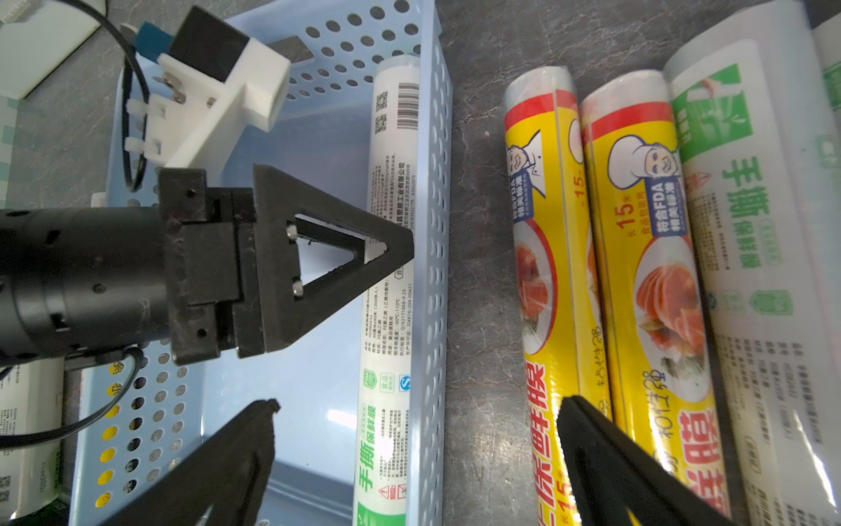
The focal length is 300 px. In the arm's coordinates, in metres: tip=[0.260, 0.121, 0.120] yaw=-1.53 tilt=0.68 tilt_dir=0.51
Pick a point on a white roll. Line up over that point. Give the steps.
White roll: at (757, 132)
Going straight down, the gripper lands at: (473, 357)
Offset right in the image ≈ 0.130 m
Offset up in the image ≈ 0.104 m
Image right, in the arm's axes = (cos(yaw), sin(yaw)) = (cos(-1.53), sin(-1.53)) = (0.041, -0.999)
Image up, in the arm's axes = (-sin(yaw), cos(yaw)) = (0.999, 0.041)
Move = offset right × image right + offset up × image up = 0.130 × (0.041, -0.999) + 0.104 × (0.999, 0.041) = (0.109, -0.126) m
Goal = tip + move = (0.260, 0.121) + (0.109, -0.126) = (0.369, -0.005) m
Length of the move = √(0.109² + (-0.126)²) = 0.167 m
Lined up to begin with (within 0.02 m)? 0.167 ≥ 0.02, so no
